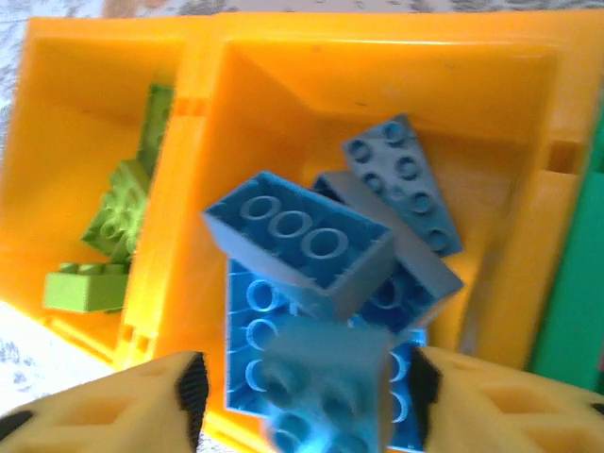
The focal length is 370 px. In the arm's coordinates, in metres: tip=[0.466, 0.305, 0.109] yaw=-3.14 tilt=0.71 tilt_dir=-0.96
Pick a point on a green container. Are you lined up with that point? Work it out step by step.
Green container: at (566, 312)
Spot straight below the gripper: (309, 366)
Error right in the picture ≈ 0.057 m
Error up in the picture ≈ 0.014 m
Picture right, in the arm's axes = (cos(yaw), sin(yaw)) = (cos(-3.14), sin(-3.14)) = (-1.000, -0.002)
Picture up, in the arm's axes = (-sin(yaw), cos(yaw)) = (0.002, -1.000)
Move = error right × picture right + error up × picture up = 0.057 × (-1.000, -0.002) + 0.014 × (0.002, -1.000) = (-0.057, -0.014) m
Goal = tip + move = (0.466, 0.305) + (-0.057, -0.014) = (0.409, 0.291) m
Distance to move = √((-0.057)² + (-0.014)²) = 0.059 m
Lined up (within 0.02 m)? 0.059 ≥ 0.02, so no
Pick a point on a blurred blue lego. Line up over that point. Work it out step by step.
Blurred blue lego: at (327, 374)
Spot straight below the gripper: (309, 366)
Error right in the picture ≈ 0.005 m
Error up in the picture ≈ -0.001 m
Picture right, in the arm's axes = (cos(yaw), sin(yaw)) = (cos(-3.14), sin(-3.14)) = (-1.000, -0.002)
Picture up, in the arm's axes = (-sin(yaw), cos(yaw)) = (0.002, -1.000)
Move = error right × picture right + error up × picture up = 0.005 × (-1.000, -0.002) + (-0.001) × (0.002, -1.000) = (-0.005, 0.001) m
Goal = tip + move = (0.466, 0.305) + (-0.005, 0.001) = (0.461, 0.306) m
Distance to move = √((-0.005)² + 0.001²) = 0.005 m
Lined up to begin with (within 0.02 m)? 0.005 < 0.02, so yes
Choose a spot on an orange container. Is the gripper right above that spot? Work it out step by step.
Orange container: at (377, 37)
Spot straight below the gripper: (309, 366)
Error right in the picture ≈ 0.018 m
Error up in the picture ≈ 0.091 m
Picture right, in the arm's axes = (cos(yaw), sin(yaw)) = (cos(-3.14), sin(-3.14)) = (-1.000, -0.002)
Picture up, in the arm's axes = (-sin(yaw), cos(yaw)) = (0.002, -1.000)
Move = error right × picture right + error up × picture up = 0.018 × (-1.000, -0.002) + 0.091 × (0.002, -1.000) = (-0.018, -0.091) m
Goal = tip + move = (0.466, 0.305) + (-0.018, -0.091) = (0.448, 0.214) m
Distance to move = √((-0.018)² + (-0.091)²) = 0.093 m
Lined up (within 0.02 m)? 0.093 ≥ 0.02, so no
